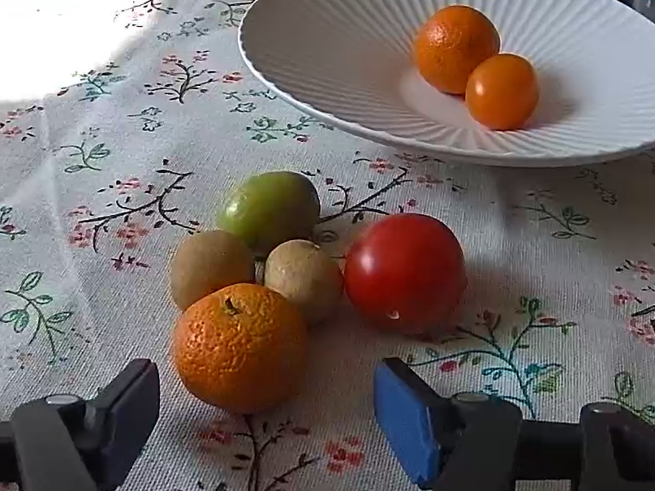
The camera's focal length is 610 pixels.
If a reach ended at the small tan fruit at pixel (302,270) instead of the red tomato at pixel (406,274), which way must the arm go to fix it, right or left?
Right.
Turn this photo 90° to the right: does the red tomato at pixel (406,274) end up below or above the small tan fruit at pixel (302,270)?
Below.
